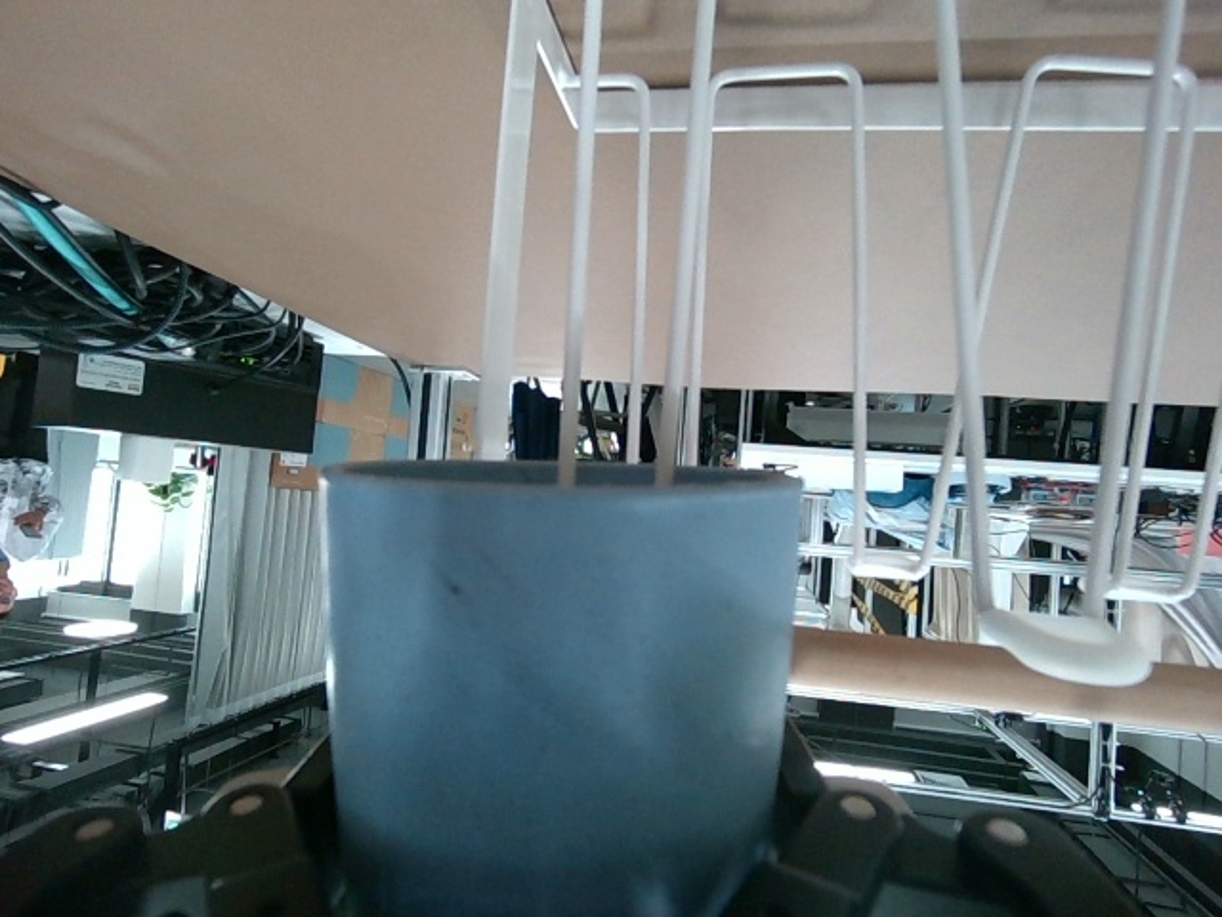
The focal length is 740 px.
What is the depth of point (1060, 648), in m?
0.125
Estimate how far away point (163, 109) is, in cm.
28.3
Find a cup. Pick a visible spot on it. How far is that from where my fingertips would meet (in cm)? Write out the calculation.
Where the fingertips would meet: pixel (570, 746), depth: about 16.4 cm
Cup: pixel (562, 688), depth: about 9.3 cm
Forward = object depth - fingertip depth = 9.3 - 16.4 = -7.1 cm
Right of the fingertips: about 0.3 cm
Down from the fingertips: about -3.4 cm
Straight-line distance = sqrt(forward^2 + right^2 + down^2) = sqrt((-7.1)^2 + 0.3^2 + (-3.4)^2) = 7.9 cm
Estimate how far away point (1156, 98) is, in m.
0.188
